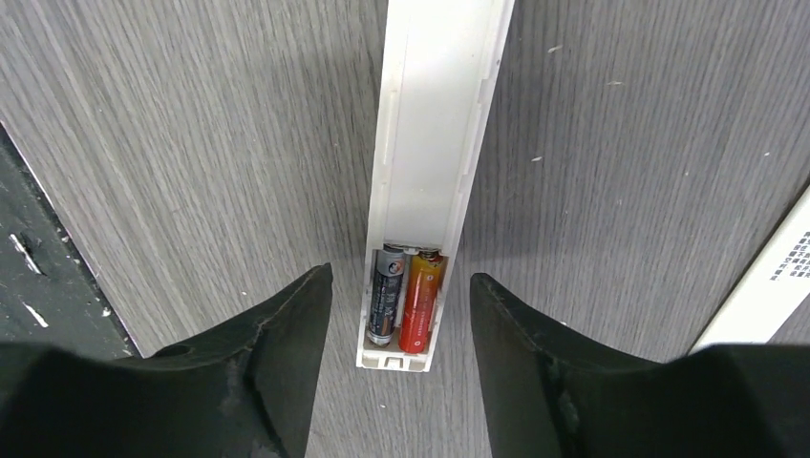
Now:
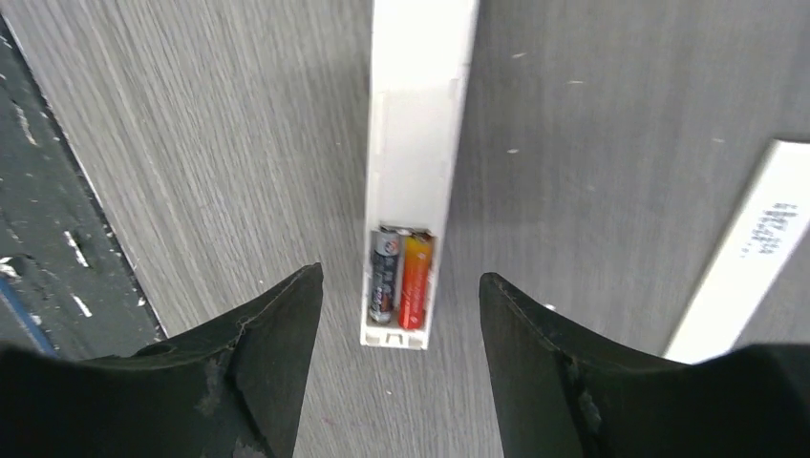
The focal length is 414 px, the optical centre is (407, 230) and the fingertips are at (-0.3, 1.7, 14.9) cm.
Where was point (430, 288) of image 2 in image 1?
[436, 311]
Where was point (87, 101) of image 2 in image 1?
[27, 83]
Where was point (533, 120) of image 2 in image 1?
[563, 125]
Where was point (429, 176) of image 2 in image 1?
[443, 190]
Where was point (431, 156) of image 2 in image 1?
[447, 167]
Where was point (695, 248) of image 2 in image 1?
[724, 267]
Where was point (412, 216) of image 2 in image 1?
[421, 233]
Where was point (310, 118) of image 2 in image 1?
[303, 114]
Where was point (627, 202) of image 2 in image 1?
[656, 218]
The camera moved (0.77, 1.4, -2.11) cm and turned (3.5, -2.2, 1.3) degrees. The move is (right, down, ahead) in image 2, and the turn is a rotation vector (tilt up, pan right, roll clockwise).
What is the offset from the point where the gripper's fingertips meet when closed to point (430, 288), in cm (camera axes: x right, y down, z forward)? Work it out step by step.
Match in image 1: (436, 311)
Lens distortion: small
With the camera's turn undone = (436, 311) rotated by (-3.5, 2.2, -1.3) degrees = (455, 337)
Shift in y = 337 − 288 = 49 px
Pixels from centre = 337 − 230 = 107 px
Depth = (focal length × move down − pixels from centre × move ahead) ÷ shift = (414 × 1.4 − 107 × (-2.11)) ÷ 49 = (579.6 − (-225.77)) ÷ 49 = 805.37 ÷ 49 = 16.4 cm
Right of the camera = (x − centre x) × depth ÷ focal length = (430 − 407) × 16.4 ÷ 414 = 0.9 cm
Down from the camera = (y − centre y) × depth ÷ focal length = (288 − 230) × 16.4 ÷ 414 = 2.3 cm
From the fingertips = (right, down, depth) − fingertips = (0.9, 2.3, 16.4) − (-0.3, 1.7, 14.9) = (1.2, 0.6, 1.5) cm
Is that point where the fingertips would close? maybe
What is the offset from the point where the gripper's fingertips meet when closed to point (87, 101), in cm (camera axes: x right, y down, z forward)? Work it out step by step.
Match in image 1: (27, 83)
Lens distortion: small
With the camera's turn undone = (27, 83) rotated by (-3.5, 2.2, -1.3) degrees = (59, 123)
Shift in x = 59 − 87 = -28 px
Pixels from centre = 59 − 407 = -348 px
Depth = (focal length × move right − pixels from centre × move ahead) ÷ shift = (414 × 0.77 − (-348) × (-2.11)) ÷ (-28) = (318.78 − 734.28) ÷ (-28) = -415.5 ÷ (-28) = 14.8 cm
Right of the camera ≈ -11.6 cm
Down from the camera ≈ -4.7 cm
From the fingertips = (right, down, depth) − fingertips = (-11.6, -4.7, 14.8) − (-0.3, 1.7, 14.9) = (-11.3, -6.4, -0.1) cm
Is that point where the fingertips would close? no
